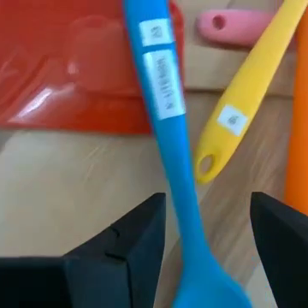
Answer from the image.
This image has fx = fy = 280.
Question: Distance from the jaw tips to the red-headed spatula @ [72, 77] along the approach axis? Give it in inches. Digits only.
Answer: 0.9

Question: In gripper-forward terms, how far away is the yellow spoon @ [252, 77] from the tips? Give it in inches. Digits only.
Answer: 1.2

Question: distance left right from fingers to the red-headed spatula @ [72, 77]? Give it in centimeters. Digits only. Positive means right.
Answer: -5.7

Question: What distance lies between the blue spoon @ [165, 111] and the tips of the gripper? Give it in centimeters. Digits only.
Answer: 4.1

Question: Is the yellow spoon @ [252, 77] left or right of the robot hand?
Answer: right

